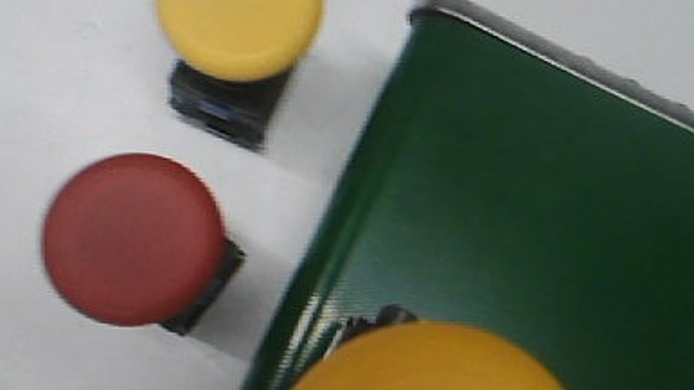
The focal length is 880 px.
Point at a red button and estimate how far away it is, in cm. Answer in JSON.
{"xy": [135, 229], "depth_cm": 19.3}
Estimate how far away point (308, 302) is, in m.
0.21
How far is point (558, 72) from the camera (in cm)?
21.8
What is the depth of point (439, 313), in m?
0.21
